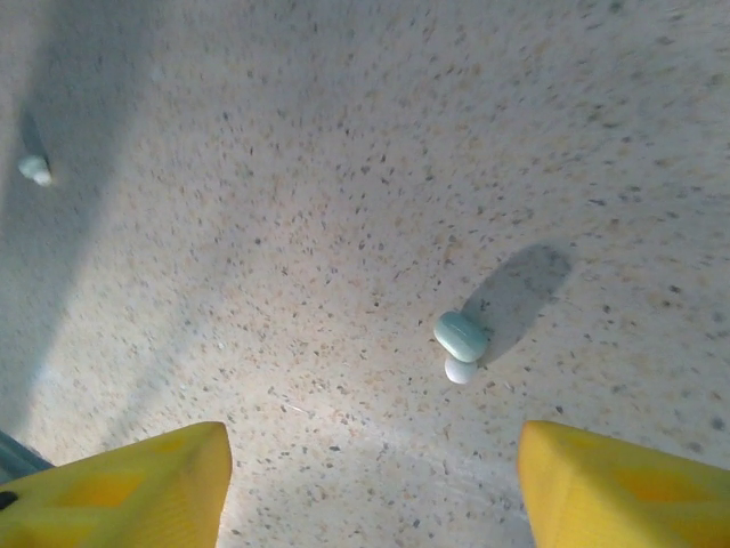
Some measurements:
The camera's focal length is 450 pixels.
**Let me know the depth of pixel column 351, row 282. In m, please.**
about 0.207 m

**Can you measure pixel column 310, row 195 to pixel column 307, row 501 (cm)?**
about 15.0 cm

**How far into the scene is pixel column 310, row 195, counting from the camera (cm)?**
about 21.8 cm

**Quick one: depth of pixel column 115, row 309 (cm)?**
about 29.6 cm

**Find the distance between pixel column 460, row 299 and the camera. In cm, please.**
about 18.1 cm

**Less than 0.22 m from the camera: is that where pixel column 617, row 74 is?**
yes

